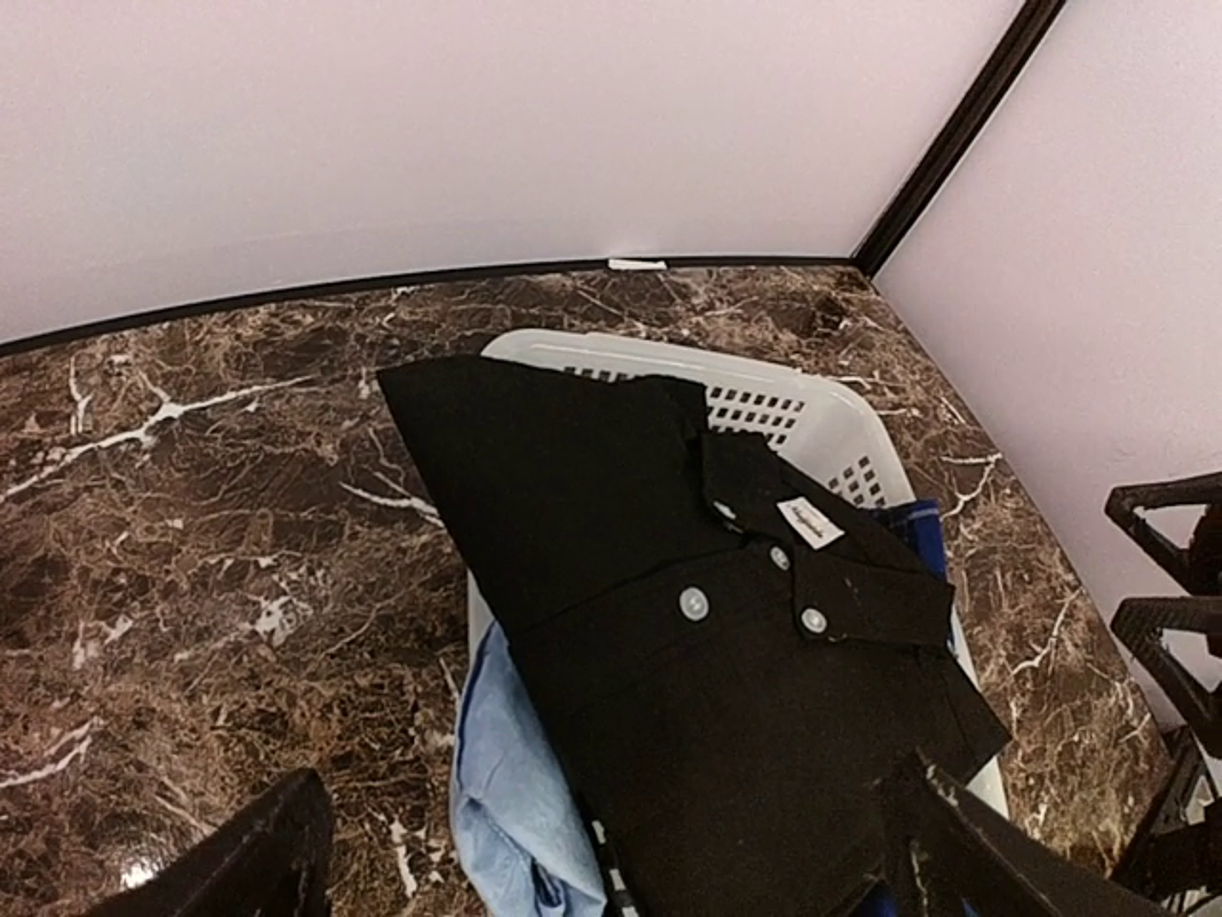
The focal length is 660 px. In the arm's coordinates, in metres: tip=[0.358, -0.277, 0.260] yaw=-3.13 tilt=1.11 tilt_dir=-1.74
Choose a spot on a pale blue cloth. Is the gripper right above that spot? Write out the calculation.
Pale blue cloth: at (527, 860)
Where the gripper would land: (493, 849)
Gap right in the image ≈ 0.014 m
Gap up in the image ≈ -0.002 m
Image right, in the arm's axes = (cos(yaw), sin(yaw)) = (cos(-3.13), sin(-3.13)) = (-1.000, -0.012)
Image up, in the arm's axes = (-sin(yaw), cos(yaw)) = (0.012, -1.000)
Move = gap right × image right + gap up × image up = 0.014 × (-1.000, -0.012) + (-0.002) × (0.012, -1.000) = (-0.014, 0.002) m
Goal = tip + move = (0.358, -0.277) + (-0.014, 0.002) = (0.344, -0.275) m
Distance to move = √((-0.014)² + 0.002²) = 0.014 m
Lined up (within 0.02 m)? 0.014 < 0.02, so yes
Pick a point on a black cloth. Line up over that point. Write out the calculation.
Black cloth: at (728, 740)
Where the gripper would land: (493, 849)
Gap right in the image ≈ 0.074 m
Gap up in the image ≈ 0.036 m
Image right, in the arm's axes = (cos(yaw), sin(yaw)) = (cos(-3.13), sin(-3.13)) = (-1.000, -0.012)
Image up, in the arm's axes = (-sin(yaw), cos(yaw)) = (0.012, -1.000)
Move = gap right × image right + gap up × image up = 0.074 × (-1.000, -0.012) + 0.036 × (0.012, -1.000) = (-0.074, -0.037) m
Goal = tip + move = (0.358, -0.277) + (-0.074, -0.037) = (0.284, -0.314) m
Distance to move = √((-0.074)² + (-0.037)²) = 0.083 m
Already lined up (within 0.02 m)? 0.083 ≥ 0.02, so no
